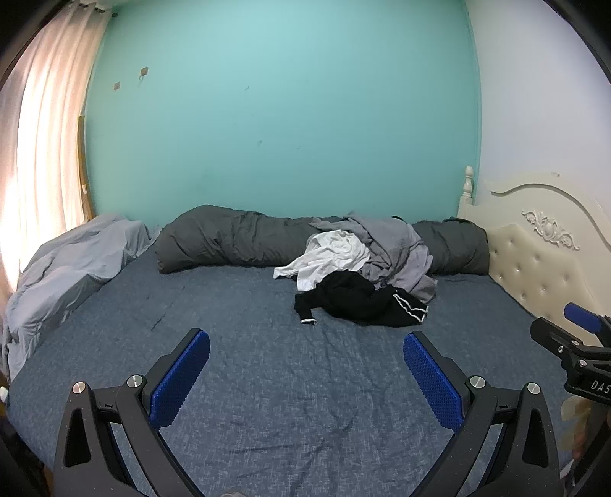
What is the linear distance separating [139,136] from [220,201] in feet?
2.59

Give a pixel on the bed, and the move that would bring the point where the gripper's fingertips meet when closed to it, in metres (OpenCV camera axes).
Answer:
(267, 382), offset (-0.099, 0.275, 0.407)

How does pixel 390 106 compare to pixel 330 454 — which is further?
pixel 390 106

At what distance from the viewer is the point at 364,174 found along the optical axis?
1.26 m

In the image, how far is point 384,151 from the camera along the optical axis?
1204 millimetres

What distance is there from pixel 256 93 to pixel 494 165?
4.861ft

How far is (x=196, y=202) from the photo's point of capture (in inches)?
51.51

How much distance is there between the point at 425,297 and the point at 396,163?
802 mm

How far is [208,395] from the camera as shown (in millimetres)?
474

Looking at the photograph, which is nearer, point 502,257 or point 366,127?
point 502,257

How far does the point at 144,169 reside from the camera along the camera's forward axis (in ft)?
3.95

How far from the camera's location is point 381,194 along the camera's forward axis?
4.285ft

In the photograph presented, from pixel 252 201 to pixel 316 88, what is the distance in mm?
762

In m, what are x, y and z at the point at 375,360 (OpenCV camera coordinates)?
(0.201, 0.289, 0.623)

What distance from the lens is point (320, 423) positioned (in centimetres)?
44.2

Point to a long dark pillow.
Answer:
[229,241]

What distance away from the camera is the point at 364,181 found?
50.37 inches

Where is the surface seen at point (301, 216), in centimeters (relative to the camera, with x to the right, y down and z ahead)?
(-3.1, -25.9, 135.7)
